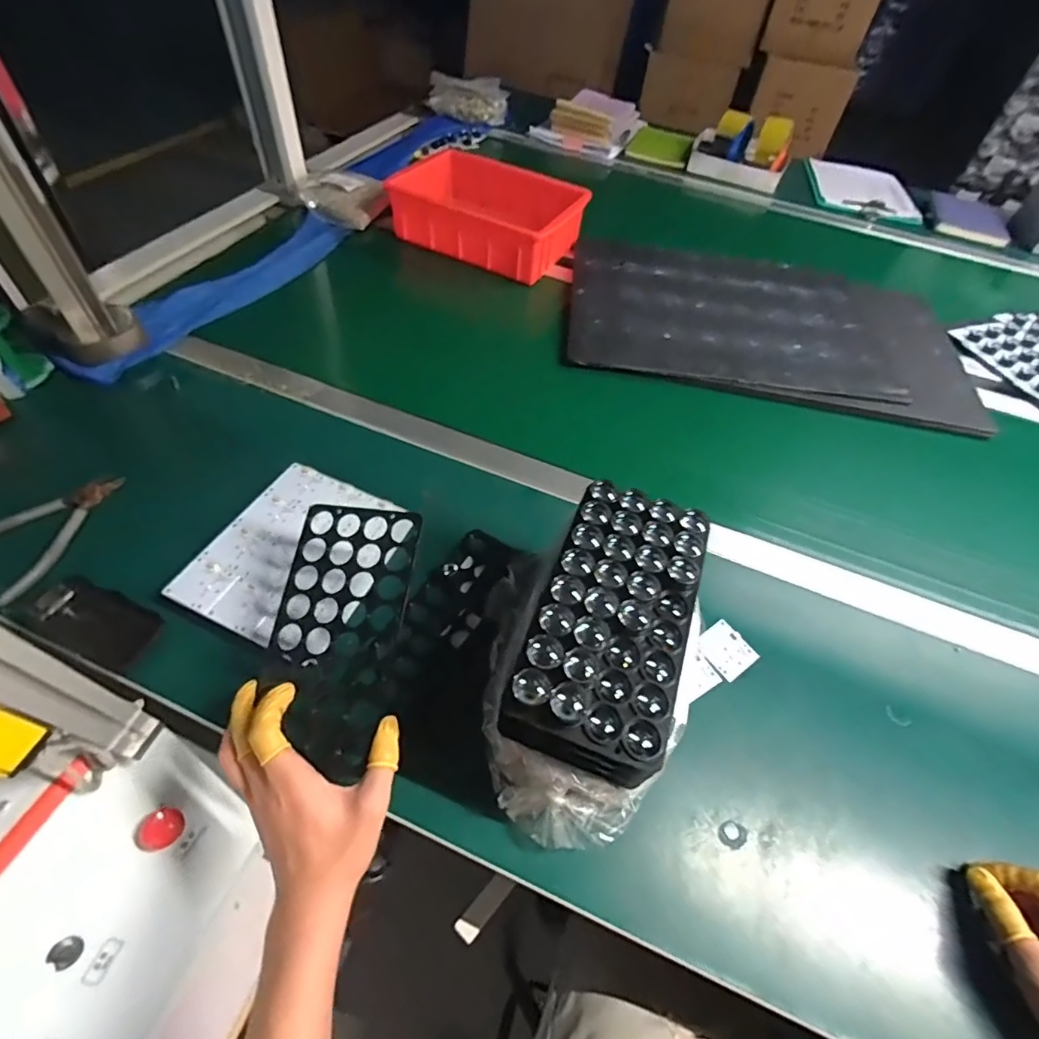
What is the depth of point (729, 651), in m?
0.493
